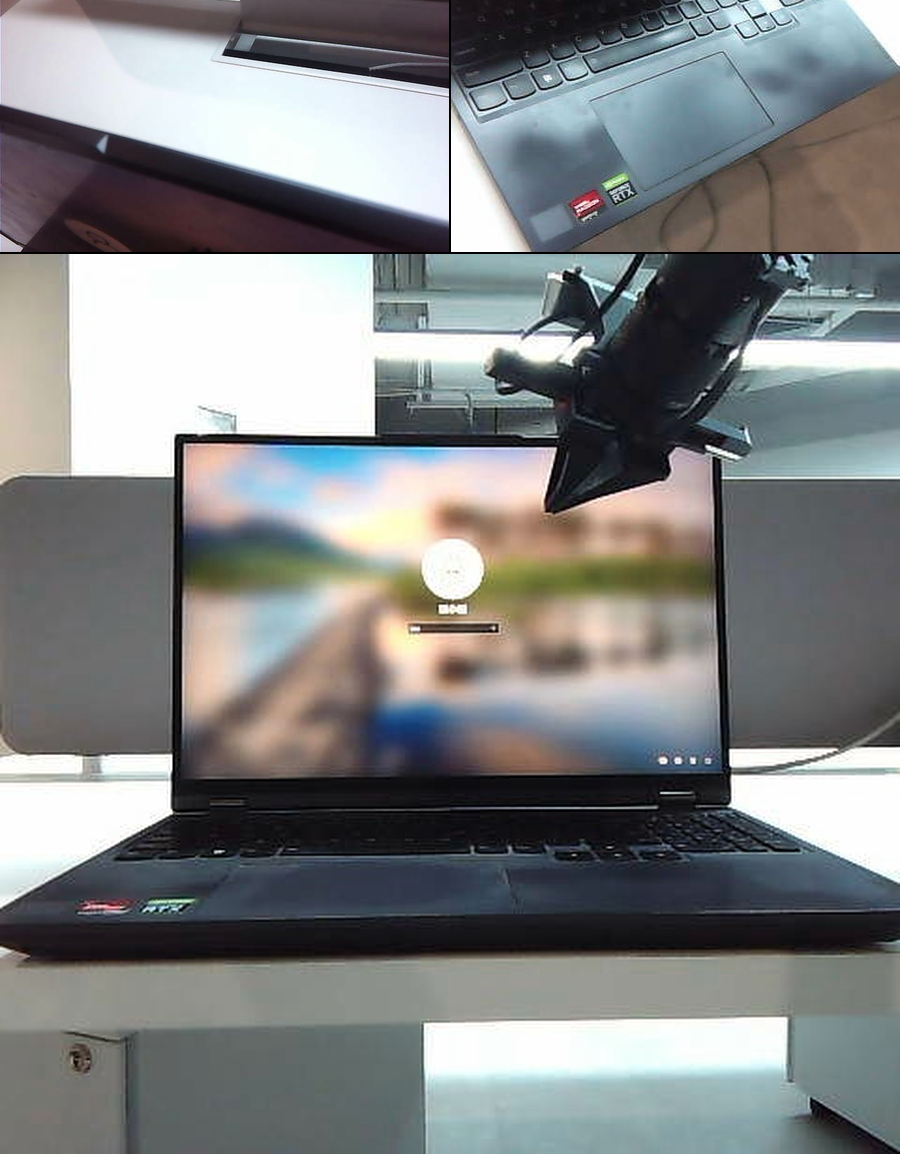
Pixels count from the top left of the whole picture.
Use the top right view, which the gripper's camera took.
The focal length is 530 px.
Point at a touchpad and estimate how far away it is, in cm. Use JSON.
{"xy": [680, 116], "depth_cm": 39.2}
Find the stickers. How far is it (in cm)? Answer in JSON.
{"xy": [583, 206], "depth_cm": 33.5}
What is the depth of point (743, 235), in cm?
119.1
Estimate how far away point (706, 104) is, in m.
0.406
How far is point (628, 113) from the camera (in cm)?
37.8
